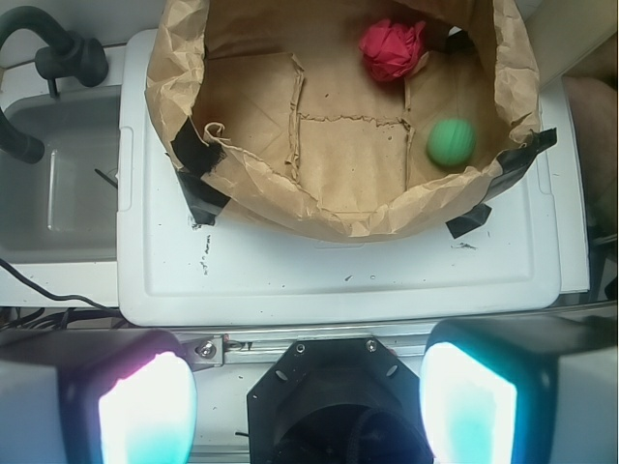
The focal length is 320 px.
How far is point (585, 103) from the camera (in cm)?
30.9
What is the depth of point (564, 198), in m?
0.300
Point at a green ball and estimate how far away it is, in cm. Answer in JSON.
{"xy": [452, 142], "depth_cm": 28.4}
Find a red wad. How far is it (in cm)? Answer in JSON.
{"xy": [391, 49], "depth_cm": 25.5}
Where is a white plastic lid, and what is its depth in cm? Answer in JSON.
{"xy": [338, 275], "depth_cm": 29.8}
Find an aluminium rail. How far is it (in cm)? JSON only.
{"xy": [319, 331], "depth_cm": 29.7}
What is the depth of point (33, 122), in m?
0.333
